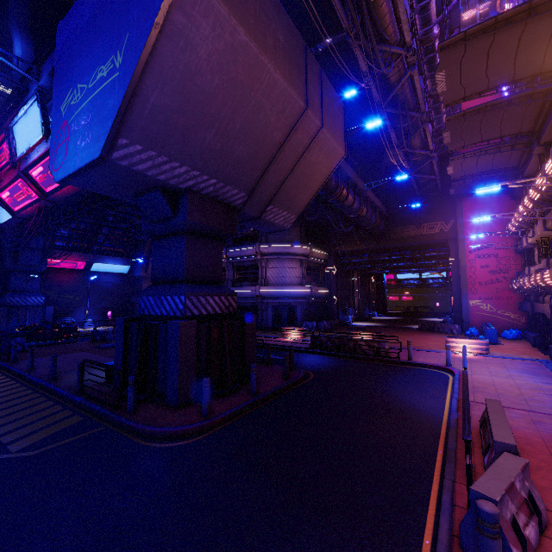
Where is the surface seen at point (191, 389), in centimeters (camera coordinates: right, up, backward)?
(-278, -375, -912)

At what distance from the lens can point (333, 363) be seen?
15242 mm

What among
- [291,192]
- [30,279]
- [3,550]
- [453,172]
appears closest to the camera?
[3,550]

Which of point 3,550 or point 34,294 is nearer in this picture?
point 3,550

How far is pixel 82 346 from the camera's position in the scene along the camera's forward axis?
20219 mm

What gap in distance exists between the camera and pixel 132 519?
4.56 m

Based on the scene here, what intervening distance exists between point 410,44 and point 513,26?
3610 millimetres

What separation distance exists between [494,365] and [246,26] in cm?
1758

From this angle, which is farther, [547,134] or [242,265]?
[242,265]

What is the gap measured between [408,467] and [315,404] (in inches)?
149

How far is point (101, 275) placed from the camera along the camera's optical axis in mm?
35031

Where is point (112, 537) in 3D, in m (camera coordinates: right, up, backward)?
(-2.50, -4.00, -4.22)

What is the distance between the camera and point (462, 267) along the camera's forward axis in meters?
25.0

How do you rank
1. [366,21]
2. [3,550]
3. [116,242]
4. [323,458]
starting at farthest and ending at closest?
[116,242] → [366,21] → [323,458] → [3,550]

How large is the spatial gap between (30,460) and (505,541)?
29.3ft

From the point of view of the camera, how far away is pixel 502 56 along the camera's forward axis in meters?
10.6

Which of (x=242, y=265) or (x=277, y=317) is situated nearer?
(x=277, y=317)

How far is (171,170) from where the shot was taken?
9.20 m

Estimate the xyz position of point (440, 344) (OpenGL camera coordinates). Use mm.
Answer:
(11850, -4945, -19906)

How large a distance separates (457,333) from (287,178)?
22.0 metres

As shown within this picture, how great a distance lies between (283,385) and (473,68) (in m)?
14.9

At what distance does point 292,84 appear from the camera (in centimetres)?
996

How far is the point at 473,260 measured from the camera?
2475cm
